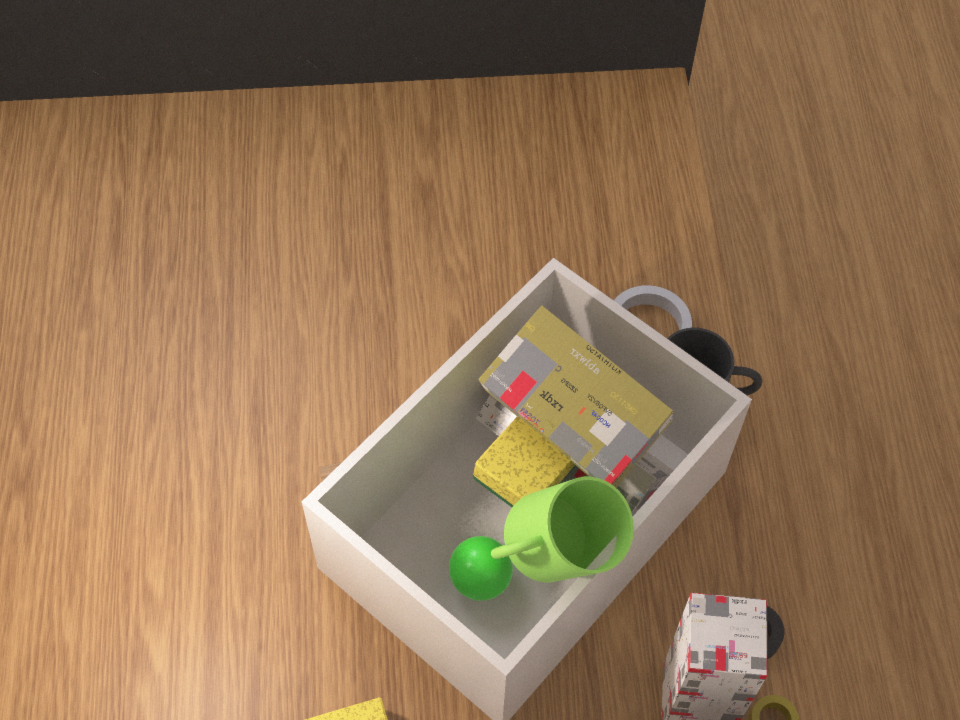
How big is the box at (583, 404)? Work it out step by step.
True span ≈ 17.3 cm
Edges: (509, 343), (643, 454)
Span in the image = sqrt((643 - 509)^2 + (454 - 343)^2) = 174 px
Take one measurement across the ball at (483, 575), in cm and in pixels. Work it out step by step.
True span ≈ 6.5 cm
Edges: (463, 541), (496, 596)
Span in the image = sqrt((496 - 463)^2 + (596 - 541)^2) = 64 px
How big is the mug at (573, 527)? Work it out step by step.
True span ≈ 12.6 cm
Edges: (505, 542), (631, 516)
Span in the image = sqrt((631 - 505)^2 + (542 - 516)^2) = 129 px
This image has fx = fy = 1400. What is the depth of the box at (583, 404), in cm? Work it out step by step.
Distance from the camera = focal length * true span / span in the image = 1400 * 17.3 / 174 = 139.2 cm
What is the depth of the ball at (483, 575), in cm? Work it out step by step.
Distance from the camera = focal length * true span / span in the image = 1400 * 6.5 / 64 = 142.2 cm
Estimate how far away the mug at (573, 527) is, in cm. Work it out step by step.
Distance from the camera = focal length * true span / span in the image = 1400 * 12.6 / 129 = 136.7 cm
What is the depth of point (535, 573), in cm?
134.6
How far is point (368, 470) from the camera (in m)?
1.41
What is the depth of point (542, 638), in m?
1.30
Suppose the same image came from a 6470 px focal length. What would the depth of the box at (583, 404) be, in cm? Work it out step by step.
Distance from the camera = focal length * true span / span in the image = 6470 * 17.3 / 174 = 643.3 cm
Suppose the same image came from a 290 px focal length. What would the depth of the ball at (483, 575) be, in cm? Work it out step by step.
Distance from the camera = focal length * true span / span in the image = 290 * 6.5 / 64 = 29.5 cm
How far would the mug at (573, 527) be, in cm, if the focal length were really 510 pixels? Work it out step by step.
Distance from the camera = focal length * true span / span in the image = 510 * 12.6 / 129 = 49.8 cm
